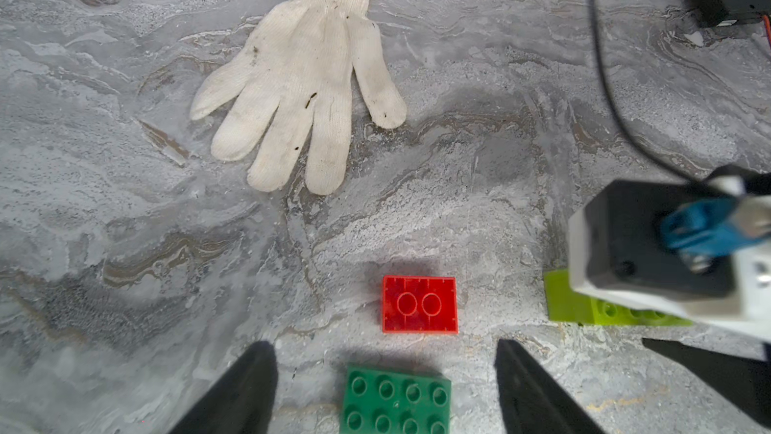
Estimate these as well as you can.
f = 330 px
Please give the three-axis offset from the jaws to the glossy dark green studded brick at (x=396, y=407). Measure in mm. 5 to the right, 114 down, 53 forward
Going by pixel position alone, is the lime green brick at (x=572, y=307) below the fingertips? no
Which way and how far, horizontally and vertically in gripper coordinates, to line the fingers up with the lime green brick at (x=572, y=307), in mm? 120 to the right, 80 down
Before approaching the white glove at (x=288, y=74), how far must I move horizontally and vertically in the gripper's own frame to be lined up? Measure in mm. 81 to the left, 35 up
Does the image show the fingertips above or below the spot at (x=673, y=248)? below
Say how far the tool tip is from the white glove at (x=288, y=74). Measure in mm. 231
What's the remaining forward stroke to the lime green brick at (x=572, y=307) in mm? 92
